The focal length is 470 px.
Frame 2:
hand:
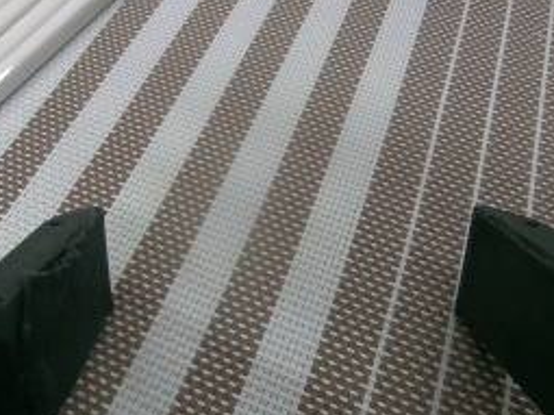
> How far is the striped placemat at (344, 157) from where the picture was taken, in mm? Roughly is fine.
122 mm.
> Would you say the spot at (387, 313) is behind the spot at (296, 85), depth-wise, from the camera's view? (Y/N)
N.
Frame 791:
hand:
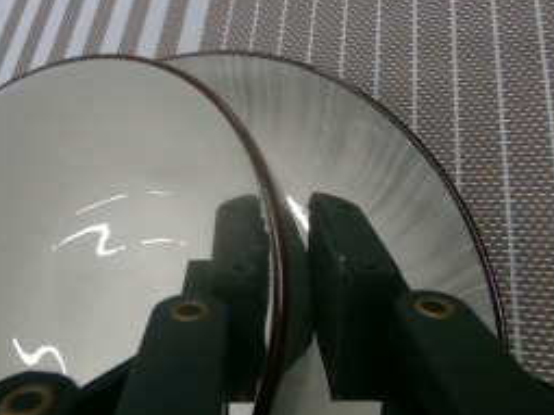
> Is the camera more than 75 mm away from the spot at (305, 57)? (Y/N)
Y.
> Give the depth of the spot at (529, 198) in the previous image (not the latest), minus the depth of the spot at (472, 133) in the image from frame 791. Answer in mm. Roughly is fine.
-32 mm.
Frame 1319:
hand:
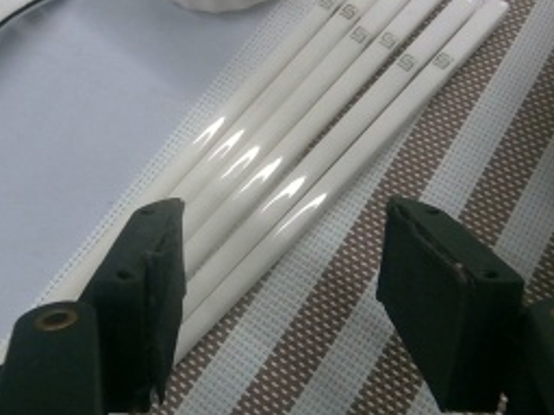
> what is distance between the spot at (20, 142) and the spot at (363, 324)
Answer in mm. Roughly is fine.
114 mm.
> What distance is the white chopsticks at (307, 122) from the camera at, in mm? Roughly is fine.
135 mm.
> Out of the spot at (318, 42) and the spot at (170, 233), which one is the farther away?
The spot at (318, 42).
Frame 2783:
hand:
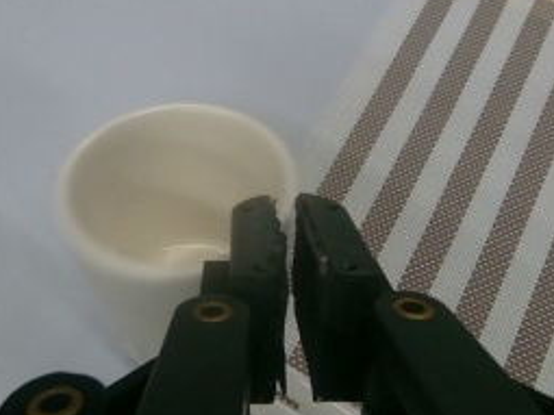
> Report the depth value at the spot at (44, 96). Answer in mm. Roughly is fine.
213 mm.
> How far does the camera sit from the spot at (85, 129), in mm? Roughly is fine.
207 mm.
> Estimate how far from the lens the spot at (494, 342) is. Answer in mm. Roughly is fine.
181 mm.
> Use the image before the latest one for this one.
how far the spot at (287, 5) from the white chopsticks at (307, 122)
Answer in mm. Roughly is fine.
48 mm.
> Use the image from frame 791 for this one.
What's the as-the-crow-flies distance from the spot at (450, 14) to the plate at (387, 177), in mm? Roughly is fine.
81 mm.
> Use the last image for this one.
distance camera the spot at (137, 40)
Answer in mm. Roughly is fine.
225 mm.
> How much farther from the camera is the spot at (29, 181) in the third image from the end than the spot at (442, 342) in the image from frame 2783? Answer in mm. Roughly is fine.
46 mm.
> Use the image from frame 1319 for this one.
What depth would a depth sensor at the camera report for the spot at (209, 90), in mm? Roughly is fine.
146 mm.
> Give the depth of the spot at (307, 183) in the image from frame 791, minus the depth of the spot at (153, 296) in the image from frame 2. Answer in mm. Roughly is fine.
42 mm.
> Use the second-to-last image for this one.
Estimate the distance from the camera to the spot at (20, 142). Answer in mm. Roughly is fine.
140 mm.
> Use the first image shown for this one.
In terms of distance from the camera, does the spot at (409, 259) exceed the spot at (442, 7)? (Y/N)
N.
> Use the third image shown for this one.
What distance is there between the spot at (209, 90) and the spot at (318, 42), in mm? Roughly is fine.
36 mm.
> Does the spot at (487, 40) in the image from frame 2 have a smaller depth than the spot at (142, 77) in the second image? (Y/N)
N.
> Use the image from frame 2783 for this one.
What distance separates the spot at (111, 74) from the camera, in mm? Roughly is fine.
218 mm.
